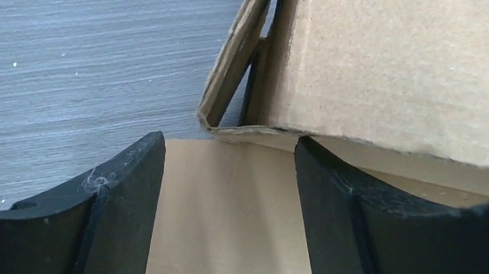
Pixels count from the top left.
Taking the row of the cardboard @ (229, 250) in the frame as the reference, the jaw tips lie above it.
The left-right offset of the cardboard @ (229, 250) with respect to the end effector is 0.1 centimetres right.
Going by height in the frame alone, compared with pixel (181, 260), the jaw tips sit higher.
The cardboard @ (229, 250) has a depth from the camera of 22.2 centimetres.
